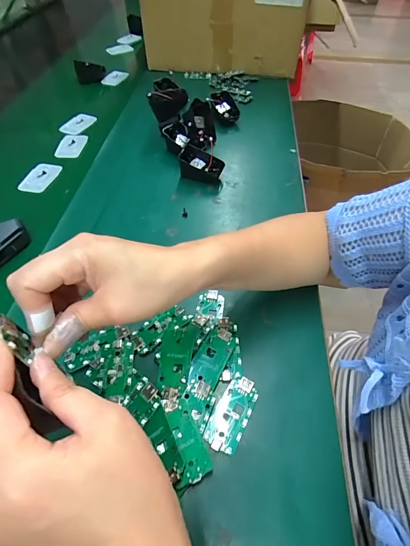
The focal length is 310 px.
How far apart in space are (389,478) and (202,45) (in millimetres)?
834

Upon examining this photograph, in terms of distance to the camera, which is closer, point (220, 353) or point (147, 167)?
point (220, 353)

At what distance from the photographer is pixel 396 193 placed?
254 millimetres

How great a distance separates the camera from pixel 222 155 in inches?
21.49

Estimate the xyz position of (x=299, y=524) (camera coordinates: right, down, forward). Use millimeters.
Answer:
(79, 207, 271)

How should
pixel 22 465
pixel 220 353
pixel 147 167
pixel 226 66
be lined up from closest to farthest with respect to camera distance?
pixel 22 465
pixel 220 353
pixel 147 167
pixel 226 66

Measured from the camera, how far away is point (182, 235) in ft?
1.392

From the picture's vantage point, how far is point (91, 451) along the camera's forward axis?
0.486ft

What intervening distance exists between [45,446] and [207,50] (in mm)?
824

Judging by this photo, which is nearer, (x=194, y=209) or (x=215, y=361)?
(x=215, y=361)

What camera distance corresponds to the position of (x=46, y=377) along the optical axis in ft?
0.583

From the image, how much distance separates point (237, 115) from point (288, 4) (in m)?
0.272

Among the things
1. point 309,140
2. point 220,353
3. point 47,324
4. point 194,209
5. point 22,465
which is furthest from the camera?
point 309,140

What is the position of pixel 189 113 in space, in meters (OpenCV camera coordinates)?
(-0.025, -0.272, 0.517)

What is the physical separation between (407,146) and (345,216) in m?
1.066

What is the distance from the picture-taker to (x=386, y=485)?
0.766 ft

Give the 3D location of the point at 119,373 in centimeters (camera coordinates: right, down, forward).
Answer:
(-8.1, 9.6, 31.5)

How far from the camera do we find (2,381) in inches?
5.80

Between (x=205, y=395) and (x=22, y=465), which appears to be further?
(x=205, y=395)

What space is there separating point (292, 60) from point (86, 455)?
1.036 m

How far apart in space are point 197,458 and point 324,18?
8.283 ft

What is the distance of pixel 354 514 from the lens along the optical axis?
29.6 cm

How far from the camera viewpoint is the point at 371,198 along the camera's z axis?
0.903 feet
